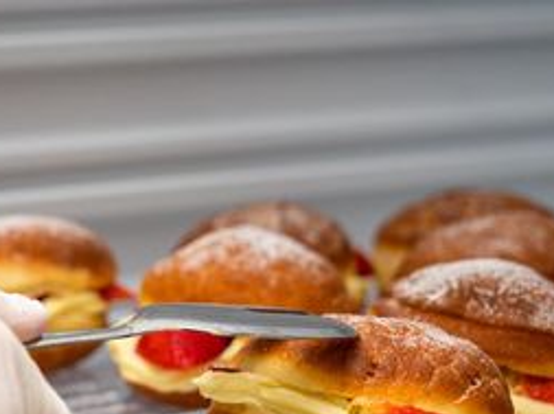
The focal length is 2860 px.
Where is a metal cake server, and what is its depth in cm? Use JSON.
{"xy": [209, 323], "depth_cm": 93.2}
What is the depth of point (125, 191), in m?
1.263
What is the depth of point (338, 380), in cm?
94.4
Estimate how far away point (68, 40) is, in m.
1.232
